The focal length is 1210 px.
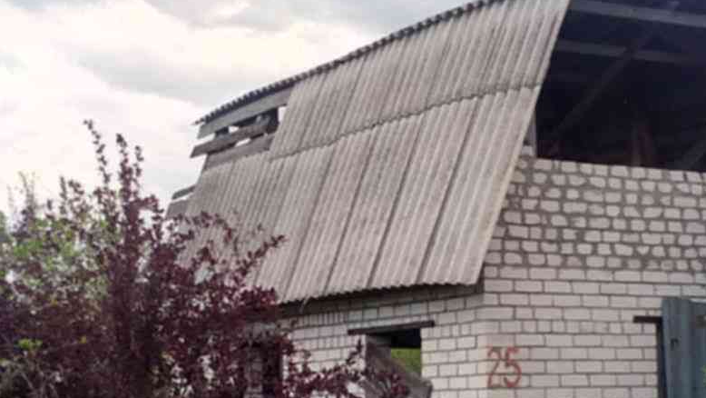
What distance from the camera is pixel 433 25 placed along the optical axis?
9.75m

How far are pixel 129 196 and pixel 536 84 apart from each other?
3.62 meters

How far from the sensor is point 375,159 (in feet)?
30.9

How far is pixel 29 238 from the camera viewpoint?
5.40m

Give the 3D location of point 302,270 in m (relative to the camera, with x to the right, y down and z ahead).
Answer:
(-0.40, 0.57, 9.65)

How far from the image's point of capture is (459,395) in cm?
810

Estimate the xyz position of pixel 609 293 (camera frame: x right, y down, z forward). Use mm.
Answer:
(1829, 675, 8561)

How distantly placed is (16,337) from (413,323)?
172 inches

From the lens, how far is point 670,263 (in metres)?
8.93

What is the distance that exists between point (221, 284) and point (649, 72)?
731cm

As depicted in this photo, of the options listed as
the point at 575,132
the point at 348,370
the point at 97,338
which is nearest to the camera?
the point at 97,338

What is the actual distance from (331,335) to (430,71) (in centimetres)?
222

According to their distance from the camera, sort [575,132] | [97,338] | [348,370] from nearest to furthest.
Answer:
[97,338]
[348,370]
[575,132]

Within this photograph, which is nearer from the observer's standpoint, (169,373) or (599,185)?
(169,373)

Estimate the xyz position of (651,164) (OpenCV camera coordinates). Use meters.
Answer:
(2.94, -0.33, 11.94)

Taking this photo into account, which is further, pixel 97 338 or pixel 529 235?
pixel 529 235

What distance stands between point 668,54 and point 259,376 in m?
6.21

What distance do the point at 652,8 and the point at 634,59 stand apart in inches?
38.7

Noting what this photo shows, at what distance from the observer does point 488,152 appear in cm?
808

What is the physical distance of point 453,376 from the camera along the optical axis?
8187 mm

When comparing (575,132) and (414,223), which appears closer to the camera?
(414,223)

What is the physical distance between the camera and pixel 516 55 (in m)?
8.38

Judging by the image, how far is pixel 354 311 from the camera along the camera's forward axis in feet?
30.8
